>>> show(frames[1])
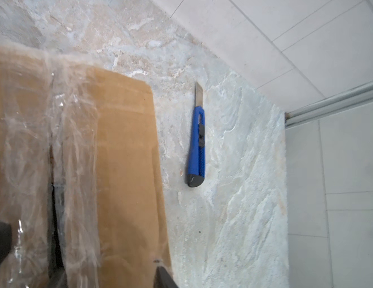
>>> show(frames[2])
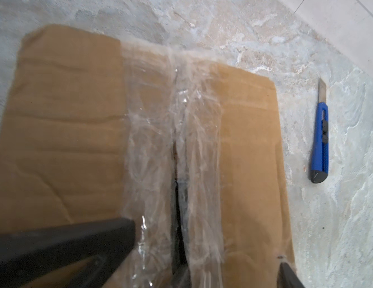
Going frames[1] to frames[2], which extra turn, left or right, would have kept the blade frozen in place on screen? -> right
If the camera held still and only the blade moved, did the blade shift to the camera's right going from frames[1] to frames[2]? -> yes
